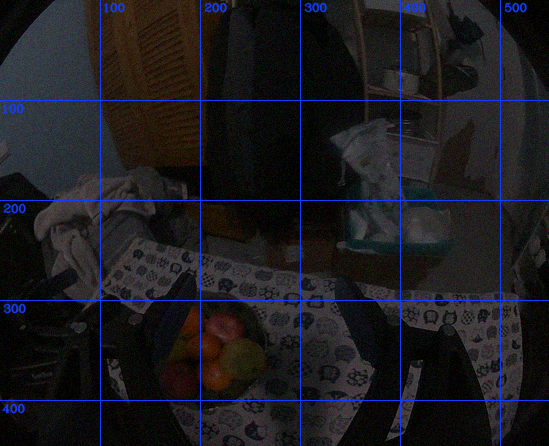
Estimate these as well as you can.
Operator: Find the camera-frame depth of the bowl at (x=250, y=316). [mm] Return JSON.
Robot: {"answer_mm": 373}
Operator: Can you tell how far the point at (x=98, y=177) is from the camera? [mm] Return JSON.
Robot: {"answer_mm": 615}
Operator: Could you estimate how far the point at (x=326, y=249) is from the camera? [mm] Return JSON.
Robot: {"answer_mm": 785}
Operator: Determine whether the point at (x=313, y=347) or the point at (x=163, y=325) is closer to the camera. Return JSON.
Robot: {"answer": "point at (x=163, y=325)"}
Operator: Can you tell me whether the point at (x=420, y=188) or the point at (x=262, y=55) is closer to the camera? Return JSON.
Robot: {"answer": "point at (x=262, y=55)"}
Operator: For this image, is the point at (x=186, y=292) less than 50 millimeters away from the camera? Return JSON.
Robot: {"answer": false}
